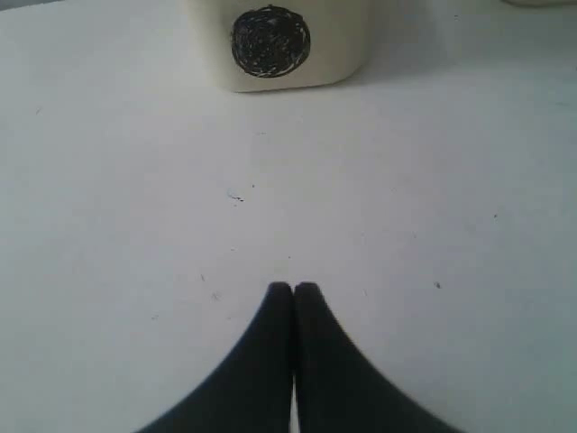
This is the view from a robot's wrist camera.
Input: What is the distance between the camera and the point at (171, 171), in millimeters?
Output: 357
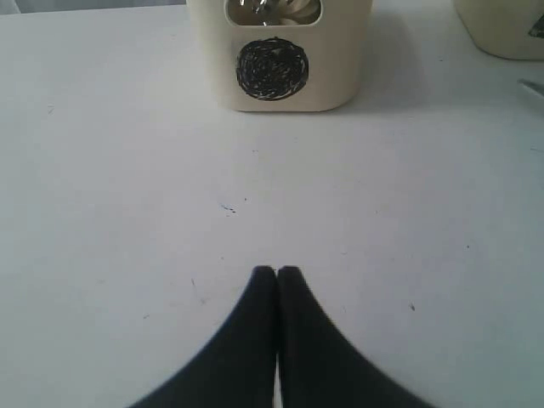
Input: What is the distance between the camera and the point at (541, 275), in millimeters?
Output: 274
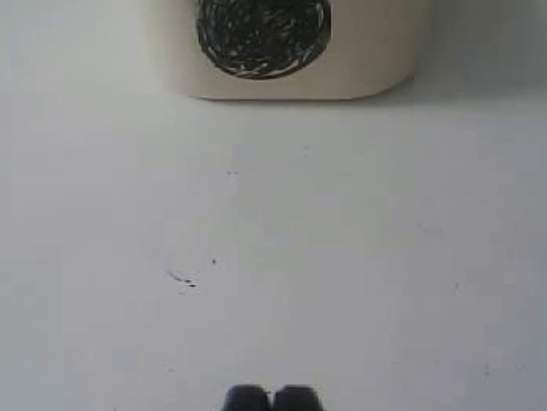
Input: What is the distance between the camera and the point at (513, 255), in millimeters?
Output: 334
